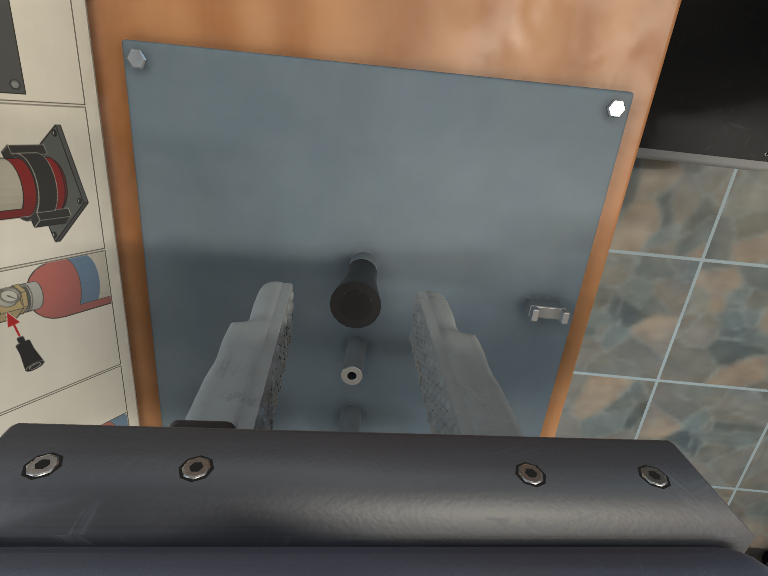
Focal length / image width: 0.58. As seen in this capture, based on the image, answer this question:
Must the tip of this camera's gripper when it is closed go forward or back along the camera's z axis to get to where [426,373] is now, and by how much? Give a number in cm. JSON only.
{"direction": "back", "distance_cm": 3.0}

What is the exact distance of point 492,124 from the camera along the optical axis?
246 mm

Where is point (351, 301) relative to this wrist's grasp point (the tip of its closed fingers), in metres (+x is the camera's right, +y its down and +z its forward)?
(-0.005, -0.002, 0.056)

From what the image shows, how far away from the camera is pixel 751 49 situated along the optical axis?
2.354ft

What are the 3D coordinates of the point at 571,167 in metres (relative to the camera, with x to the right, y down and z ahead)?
(0.104, -0.067, 0.253)

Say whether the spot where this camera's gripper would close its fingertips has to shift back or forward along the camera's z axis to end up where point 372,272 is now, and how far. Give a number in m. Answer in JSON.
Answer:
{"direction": "forward", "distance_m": 0.084}

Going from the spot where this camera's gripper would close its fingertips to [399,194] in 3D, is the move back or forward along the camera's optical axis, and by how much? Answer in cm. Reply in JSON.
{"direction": "forward", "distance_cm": 9.7}

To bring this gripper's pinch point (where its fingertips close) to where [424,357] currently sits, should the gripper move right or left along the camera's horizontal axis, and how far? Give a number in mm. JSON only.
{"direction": "right", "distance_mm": 23}

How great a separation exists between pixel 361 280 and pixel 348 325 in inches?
0.93

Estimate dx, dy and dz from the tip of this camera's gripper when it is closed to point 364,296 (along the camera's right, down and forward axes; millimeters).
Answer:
(2, -4, 55)

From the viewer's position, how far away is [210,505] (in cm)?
6.0

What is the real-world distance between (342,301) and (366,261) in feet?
0.14

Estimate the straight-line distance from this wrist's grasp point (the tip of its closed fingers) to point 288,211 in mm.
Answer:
124

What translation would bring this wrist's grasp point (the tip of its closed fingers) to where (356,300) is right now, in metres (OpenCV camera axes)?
(-0.002, -0.002, 0.056)

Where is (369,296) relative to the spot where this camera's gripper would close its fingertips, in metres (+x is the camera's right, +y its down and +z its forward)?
(0.004, -0.004, 0.055)

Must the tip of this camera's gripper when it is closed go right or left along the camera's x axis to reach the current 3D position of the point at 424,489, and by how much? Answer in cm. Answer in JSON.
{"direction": "right", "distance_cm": 1.7}

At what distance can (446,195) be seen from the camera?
0.26 m

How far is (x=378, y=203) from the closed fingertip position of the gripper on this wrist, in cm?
11.5

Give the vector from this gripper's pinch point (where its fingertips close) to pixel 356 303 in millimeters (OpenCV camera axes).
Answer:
(-2, -1, 56)

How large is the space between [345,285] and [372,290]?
0.043 ft
